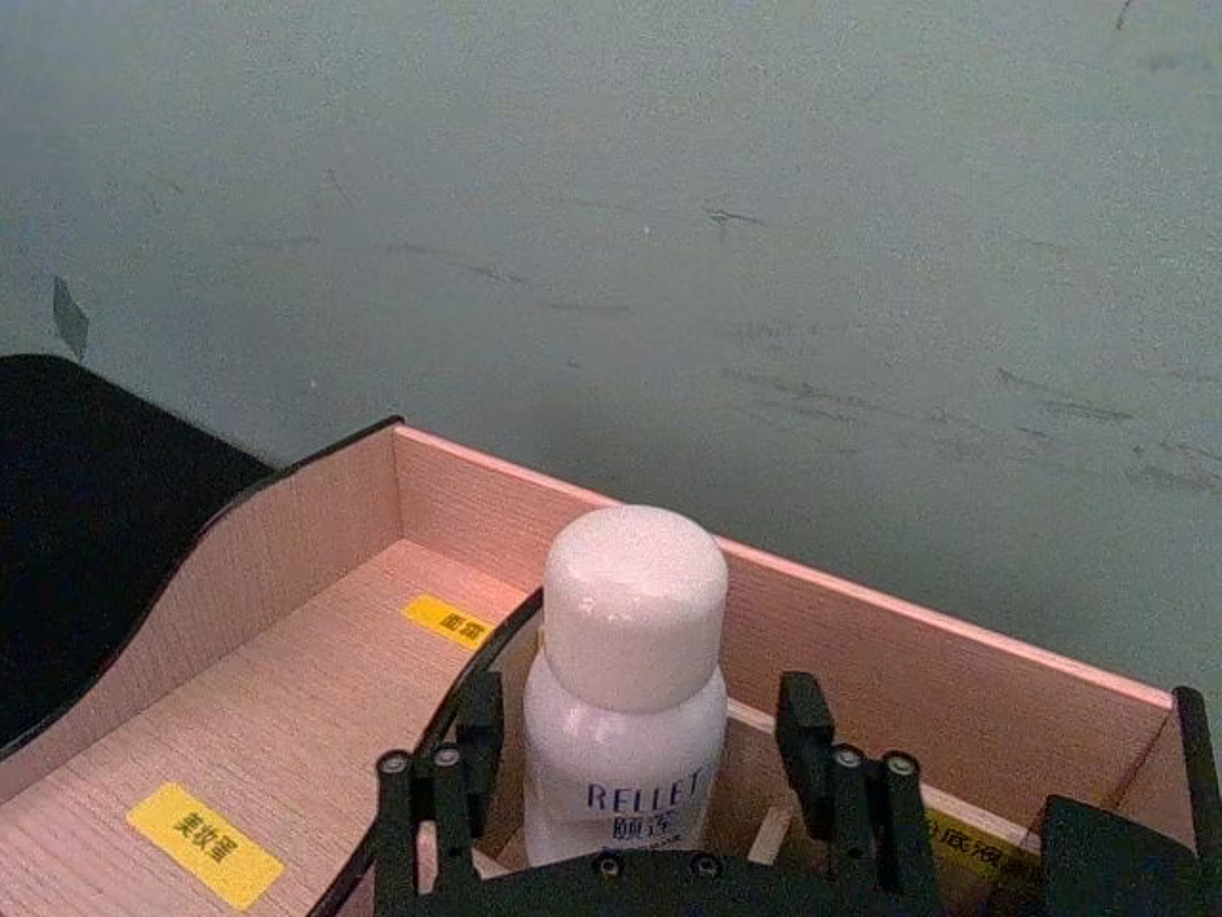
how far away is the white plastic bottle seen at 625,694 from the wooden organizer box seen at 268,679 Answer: 166 mm
